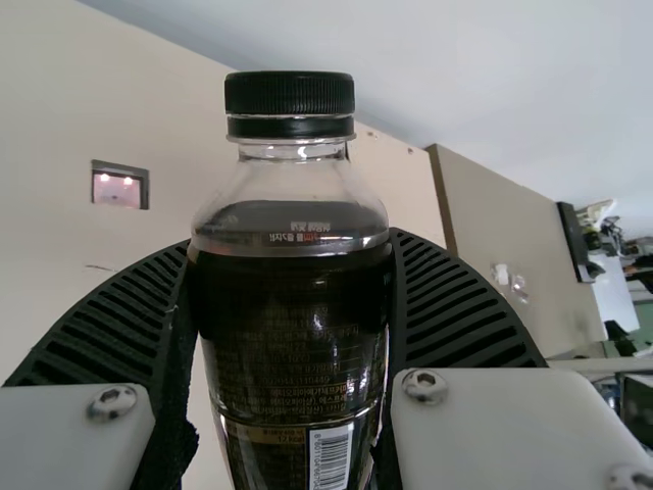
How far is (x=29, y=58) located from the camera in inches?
16.51

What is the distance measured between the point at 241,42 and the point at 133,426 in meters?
0.656

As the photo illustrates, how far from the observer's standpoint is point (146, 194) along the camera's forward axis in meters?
0.471

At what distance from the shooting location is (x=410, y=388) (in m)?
0.069

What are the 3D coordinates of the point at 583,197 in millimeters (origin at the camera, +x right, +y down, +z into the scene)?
(926, -148, 1424)

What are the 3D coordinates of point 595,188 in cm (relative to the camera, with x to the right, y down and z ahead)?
(92.4, -17.3, 135.6)

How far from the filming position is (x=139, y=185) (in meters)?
0.467

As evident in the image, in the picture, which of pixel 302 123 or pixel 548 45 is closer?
pixel 302 123

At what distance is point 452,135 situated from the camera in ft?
3.118

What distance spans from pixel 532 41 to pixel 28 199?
753 mm

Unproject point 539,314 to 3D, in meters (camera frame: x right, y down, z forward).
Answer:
(0.601, 0.216, 1.117)

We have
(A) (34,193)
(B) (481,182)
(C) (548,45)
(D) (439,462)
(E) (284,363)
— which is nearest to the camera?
(D) (439,462)

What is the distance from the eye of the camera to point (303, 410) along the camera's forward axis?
0.350 feet

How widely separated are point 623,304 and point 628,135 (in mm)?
1160

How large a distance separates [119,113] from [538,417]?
1.729 feet

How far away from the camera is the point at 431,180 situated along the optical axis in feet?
3.073

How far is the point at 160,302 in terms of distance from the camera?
0.098m

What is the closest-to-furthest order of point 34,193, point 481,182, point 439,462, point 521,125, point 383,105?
point 439,462, point 34,193, point 383,105, point 521,125, point 481,182

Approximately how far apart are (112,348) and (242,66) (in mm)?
665

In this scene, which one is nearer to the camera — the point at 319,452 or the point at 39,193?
the point at 319,452

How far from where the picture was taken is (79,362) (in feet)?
0.261

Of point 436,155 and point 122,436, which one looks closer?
point 122,436

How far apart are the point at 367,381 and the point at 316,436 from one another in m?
0.020
